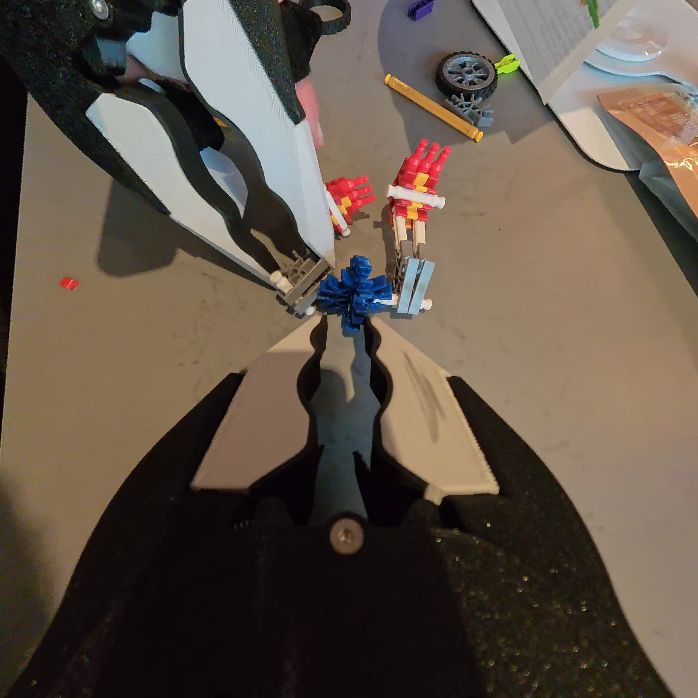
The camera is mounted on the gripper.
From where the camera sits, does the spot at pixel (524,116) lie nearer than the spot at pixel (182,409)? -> no
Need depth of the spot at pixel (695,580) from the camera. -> Its depth is about 131 mm.
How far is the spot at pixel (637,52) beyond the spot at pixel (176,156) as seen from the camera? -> It's 96 mm farther away.
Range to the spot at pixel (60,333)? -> The depth is 164 mm.
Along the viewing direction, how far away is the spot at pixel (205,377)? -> I'd say 158 mm.
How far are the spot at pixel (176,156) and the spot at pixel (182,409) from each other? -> Just about 116 mm.
